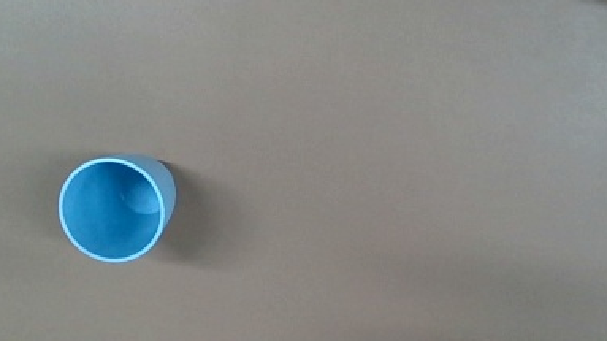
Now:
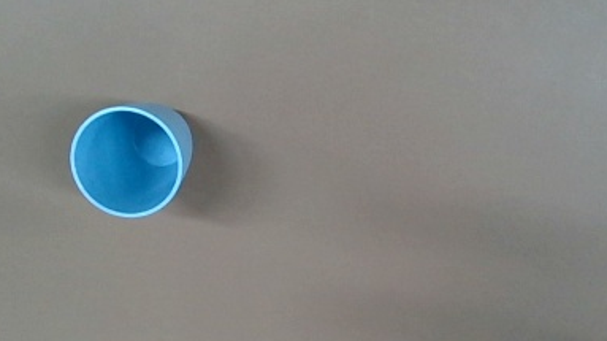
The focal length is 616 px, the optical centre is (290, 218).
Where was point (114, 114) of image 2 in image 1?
[100, 166]
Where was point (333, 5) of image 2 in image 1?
[306, 61]
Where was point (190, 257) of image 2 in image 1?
[176, 301]
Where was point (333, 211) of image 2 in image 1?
[312, 254]
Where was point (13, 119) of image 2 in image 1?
[6, 173]
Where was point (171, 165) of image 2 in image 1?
[155, 213]
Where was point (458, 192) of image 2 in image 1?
[431, 233]
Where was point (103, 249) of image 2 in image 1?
[92, 295]
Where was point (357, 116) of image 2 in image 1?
[332, 163]
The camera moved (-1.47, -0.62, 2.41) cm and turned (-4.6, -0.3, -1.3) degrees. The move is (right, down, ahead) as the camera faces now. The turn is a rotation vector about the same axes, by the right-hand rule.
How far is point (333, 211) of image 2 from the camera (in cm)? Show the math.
Same point in image 1: (312, 254)
Lens distortion: small
Without the rotation = (312, 254) rotated by (4.6, 0.3, 1.3) degrees = (315, 205)
Parallax in x = 315 − 333 = -18 px
Pixels from centre = 315 − 290 = 25 px
Depth = (focal length × move right − pixels from centre × move ahead) ÷ parallax = (616 × (-1.47) − 25 × 2.41) ÷ (-18) = (-905.52 − 60.25) ÷ (-18) = -965.77 ÷ (-18) = 53.7 cm
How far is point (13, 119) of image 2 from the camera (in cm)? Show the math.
Same point in image 1: (6, 173)
Lens distortion: small
Without the rotation = (6, 173) rotated by (4.6, 0.3, 1.3) degrees = (9, 117)
Parallax in x = 9 − 13 = -4 px, too small to triangulate
Depth ≈ 52.3 cm
